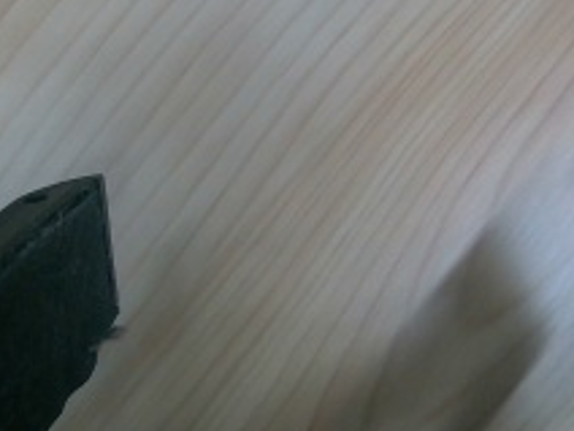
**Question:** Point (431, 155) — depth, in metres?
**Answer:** 0.122

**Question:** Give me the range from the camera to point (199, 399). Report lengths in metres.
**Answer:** 0.114

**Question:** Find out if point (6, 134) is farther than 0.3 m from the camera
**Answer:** No

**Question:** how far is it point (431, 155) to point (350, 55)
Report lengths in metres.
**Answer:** 0.028

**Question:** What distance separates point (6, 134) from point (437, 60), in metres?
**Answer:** 0.091

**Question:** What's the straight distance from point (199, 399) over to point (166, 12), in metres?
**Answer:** 0.080

